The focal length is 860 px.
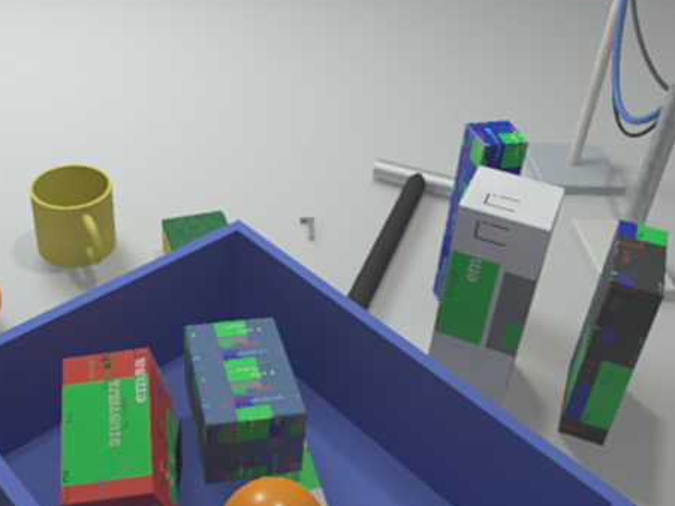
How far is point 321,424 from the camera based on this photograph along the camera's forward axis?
29.67 inches

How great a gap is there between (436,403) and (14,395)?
12.92 inches

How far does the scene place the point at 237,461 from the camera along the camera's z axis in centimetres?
63.5

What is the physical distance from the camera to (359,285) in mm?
871

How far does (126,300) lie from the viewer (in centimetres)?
70.8

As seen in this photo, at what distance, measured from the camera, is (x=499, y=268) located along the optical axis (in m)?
0.705

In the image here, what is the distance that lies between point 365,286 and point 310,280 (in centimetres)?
15.7

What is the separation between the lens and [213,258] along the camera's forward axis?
0.764 m

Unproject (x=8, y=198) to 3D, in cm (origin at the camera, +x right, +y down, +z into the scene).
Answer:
(-38.0, -6.3, 97.6)

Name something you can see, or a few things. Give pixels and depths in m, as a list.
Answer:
- box (493, 277): 0.712 m
- hammer (395, 220): 0.964 m

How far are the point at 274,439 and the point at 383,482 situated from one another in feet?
0.412

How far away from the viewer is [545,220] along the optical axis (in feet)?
2.222

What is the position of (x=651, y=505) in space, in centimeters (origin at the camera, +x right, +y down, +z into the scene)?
(25.5, 20.5, 72.5)

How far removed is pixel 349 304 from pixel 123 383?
0.210m

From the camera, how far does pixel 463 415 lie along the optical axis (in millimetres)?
646
